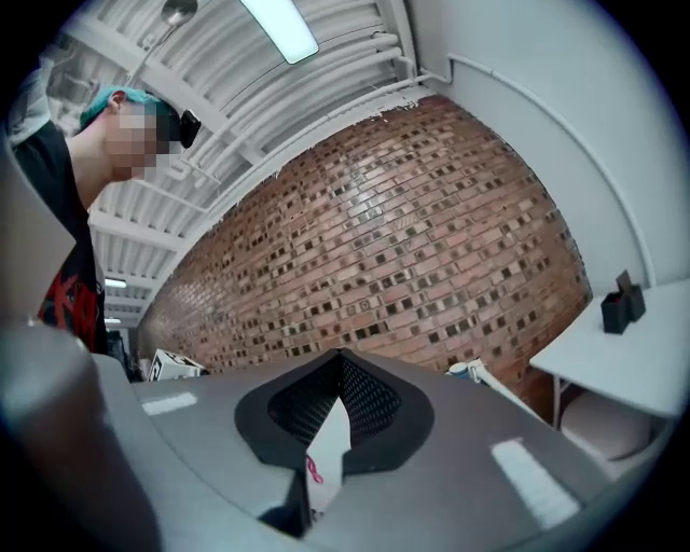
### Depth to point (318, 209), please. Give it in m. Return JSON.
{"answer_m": 0.983}

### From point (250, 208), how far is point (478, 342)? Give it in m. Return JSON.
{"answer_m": 1.759}

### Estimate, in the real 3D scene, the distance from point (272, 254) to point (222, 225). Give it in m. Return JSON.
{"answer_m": 0.842}

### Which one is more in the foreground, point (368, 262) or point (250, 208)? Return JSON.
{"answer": "point (368, 262)"}

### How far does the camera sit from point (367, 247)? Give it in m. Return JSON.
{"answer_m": 0.830}

